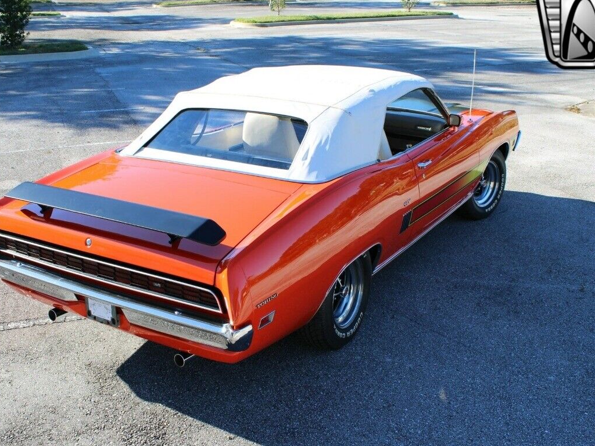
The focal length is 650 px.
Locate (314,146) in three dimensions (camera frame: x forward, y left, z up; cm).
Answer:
(400, -10, 47)

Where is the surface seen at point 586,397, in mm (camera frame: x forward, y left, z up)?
(3658, -1594, -965)

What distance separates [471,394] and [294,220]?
1400 mm

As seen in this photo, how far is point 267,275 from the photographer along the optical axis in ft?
10.5

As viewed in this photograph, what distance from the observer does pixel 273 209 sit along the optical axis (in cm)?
353

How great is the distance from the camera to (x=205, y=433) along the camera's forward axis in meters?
3.34

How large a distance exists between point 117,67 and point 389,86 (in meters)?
12.9

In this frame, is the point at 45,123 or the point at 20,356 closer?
the point at 20,356

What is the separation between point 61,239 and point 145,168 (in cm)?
92

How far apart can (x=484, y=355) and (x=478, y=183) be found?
2.30 meters

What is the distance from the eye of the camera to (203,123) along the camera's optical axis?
14.6ft

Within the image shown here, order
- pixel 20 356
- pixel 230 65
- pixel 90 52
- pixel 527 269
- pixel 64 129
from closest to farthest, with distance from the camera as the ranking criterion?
1. pixel 20 356
2. pixel 527 269
3. pixel 64 129
4. pixel 230 65
5. pixel 90 52

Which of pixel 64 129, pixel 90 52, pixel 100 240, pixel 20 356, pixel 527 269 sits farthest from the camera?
pixel 90 52

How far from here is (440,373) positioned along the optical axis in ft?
12.6

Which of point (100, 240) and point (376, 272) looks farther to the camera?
point (376, 272)

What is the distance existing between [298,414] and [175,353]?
3.18 feet

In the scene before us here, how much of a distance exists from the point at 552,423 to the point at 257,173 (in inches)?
84.4

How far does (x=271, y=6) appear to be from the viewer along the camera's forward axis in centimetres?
3286

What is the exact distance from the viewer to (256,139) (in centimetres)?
421

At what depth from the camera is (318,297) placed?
360 centimetres

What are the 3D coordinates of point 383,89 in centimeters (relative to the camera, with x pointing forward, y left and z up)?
(462, -60, 94)

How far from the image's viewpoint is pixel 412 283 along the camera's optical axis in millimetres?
4979

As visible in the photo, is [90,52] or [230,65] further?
[90,52]
